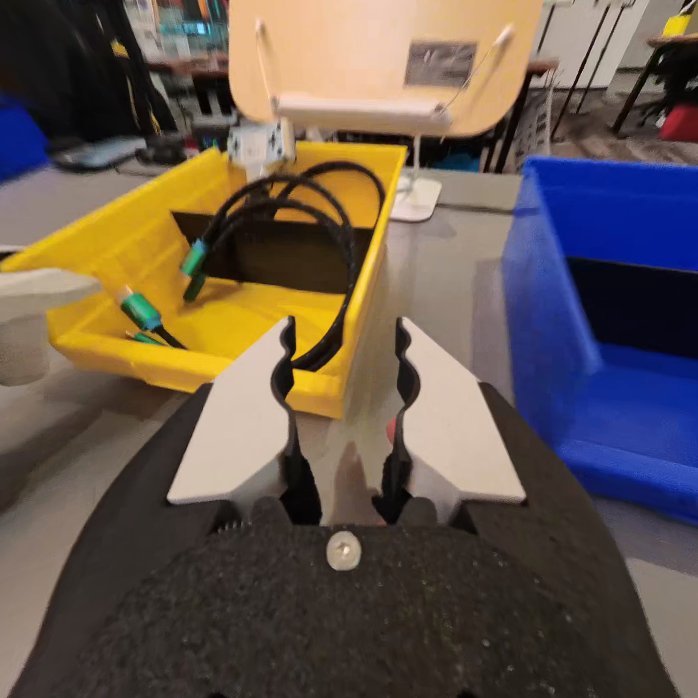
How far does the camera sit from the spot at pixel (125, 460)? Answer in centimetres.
around 19.6 cm
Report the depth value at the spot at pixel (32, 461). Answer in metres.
around 0.196 m
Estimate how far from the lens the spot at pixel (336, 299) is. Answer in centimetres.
around 30.6 cm
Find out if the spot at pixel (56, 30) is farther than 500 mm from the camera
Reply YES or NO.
YES
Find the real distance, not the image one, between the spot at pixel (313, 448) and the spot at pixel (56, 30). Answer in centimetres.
around 132.6 cm
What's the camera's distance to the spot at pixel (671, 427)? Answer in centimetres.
around 20.5 cm
